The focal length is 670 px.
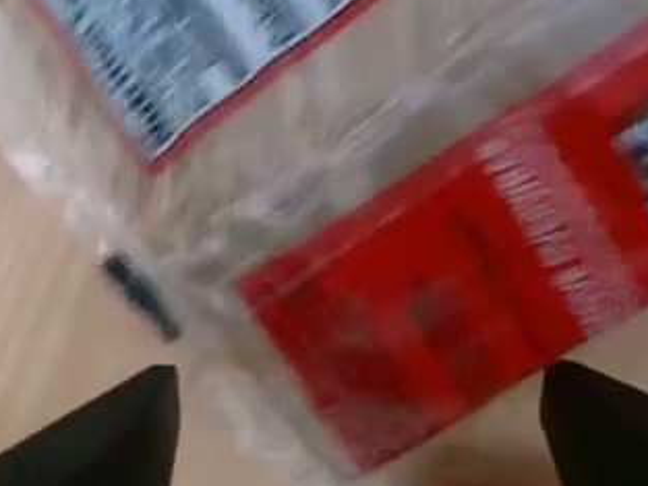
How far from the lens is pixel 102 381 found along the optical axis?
4.92 inches

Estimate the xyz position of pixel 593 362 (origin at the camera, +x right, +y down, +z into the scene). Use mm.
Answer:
(47, 21, 119)

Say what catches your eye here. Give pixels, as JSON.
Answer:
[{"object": "back-up bag", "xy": [497, 284]}]

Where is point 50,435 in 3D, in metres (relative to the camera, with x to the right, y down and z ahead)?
(-0.032, 0.022, 0.075)

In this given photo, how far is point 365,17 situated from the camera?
0.112 meters

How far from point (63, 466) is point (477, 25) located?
90 mm

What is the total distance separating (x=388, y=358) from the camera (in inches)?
4.33

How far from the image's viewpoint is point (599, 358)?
0.119 m

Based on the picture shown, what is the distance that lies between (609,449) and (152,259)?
0.080m

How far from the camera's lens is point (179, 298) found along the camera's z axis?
0.399 ft

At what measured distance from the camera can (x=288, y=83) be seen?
0.376ft

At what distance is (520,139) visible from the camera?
0.102 metres

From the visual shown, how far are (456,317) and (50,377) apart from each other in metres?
0.077

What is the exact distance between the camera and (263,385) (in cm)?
12.4
